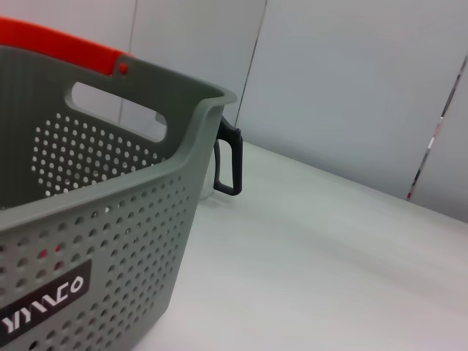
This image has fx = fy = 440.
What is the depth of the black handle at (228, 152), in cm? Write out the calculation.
Real size ≈ 10.0 cm
Opposite edges: (227, 194), (229, 123)
Size in pixels = √((229 - 227)² + (194 - 123)²) = 71 px
Distance from the camera = focal length × real size / size in pixels = 440 × 10.0 / 71 = 62.0 cm
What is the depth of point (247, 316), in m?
0.41
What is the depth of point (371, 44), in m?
0.86
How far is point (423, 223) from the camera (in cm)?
75.8
